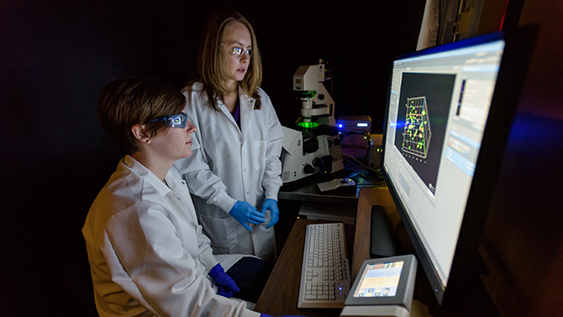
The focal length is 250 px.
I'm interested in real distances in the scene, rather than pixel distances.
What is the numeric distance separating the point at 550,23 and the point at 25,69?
78.1 inches

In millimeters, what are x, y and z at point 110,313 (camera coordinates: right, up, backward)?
(-609, -551, -891)

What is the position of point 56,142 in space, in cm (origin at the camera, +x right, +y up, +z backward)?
(-123, 9, -137)

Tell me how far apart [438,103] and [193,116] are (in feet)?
3.78

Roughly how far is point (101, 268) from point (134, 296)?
0.55ft

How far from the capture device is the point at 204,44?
4.31 feet

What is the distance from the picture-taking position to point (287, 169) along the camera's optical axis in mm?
1675

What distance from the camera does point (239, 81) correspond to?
1526mm

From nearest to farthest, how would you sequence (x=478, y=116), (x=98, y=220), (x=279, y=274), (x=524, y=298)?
(x=478, y=116) → (x=524, y=298) → (x=98, y=220) → (x=279, y=274)

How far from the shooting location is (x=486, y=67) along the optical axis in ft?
1.26

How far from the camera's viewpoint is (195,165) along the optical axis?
1389 mm

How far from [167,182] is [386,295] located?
94cm

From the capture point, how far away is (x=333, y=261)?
933 millimetres

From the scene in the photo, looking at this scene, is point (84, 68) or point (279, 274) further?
point (84, 68)

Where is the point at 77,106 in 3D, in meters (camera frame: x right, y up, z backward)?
(-1.20, 0.31, -1.48)

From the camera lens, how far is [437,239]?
56cm

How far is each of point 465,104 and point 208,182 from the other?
47.8 inches

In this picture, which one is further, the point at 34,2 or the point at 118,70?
the point at 118,70

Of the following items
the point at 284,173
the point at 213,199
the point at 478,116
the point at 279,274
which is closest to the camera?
the point at 478,116

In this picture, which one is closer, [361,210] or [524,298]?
[524,298]

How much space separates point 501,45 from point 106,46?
2.06 meters

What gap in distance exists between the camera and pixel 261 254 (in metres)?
1.64

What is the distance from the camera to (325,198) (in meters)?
1.49
